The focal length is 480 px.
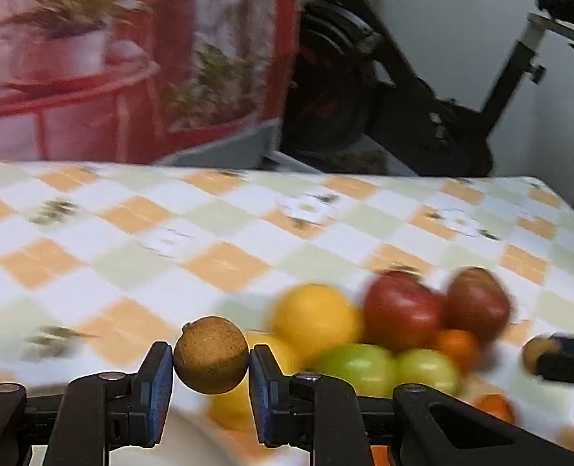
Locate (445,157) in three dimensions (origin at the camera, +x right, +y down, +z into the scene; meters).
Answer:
(0.468, -0.218, 1.348)

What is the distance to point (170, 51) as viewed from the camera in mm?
1005

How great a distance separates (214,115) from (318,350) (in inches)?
40.07

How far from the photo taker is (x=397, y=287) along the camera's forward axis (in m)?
0.33

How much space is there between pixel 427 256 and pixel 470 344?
15.6 cm

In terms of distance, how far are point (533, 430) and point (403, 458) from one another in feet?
0.95

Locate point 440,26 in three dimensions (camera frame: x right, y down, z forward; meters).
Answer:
(0.520, -0.665, 1.424)

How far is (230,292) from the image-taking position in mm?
378

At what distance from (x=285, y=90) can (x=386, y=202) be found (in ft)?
3.20

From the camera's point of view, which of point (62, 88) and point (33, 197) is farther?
point (62, 88)

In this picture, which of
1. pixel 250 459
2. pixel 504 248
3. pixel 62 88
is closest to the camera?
pixel 250 459

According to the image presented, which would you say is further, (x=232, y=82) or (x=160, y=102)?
(x=232, y=82)

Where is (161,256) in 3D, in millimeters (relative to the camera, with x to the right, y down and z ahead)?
(-106, 20, 401)

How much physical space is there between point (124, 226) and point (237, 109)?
3.011 feet

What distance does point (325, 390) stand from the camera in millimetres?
102

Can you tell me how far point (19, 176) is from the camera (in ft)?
1.56

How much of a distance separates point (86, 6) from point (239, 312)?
71.5 centimetres

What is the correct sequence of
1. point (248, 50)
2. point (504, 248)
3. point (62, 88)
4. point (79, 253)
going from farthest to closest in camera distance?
point (248, 50) > point (62, 88) > point (504, 248) > point (79, 253)

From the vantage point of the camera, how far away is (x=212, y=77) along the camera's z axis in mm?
1152

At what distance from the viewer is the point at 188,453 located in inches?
9.52

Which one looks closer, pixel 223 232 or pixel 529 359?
pixel 529 359

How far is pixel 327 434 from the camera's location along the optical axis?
82 mm

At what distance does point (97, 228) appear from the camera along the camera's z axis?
0.42 m
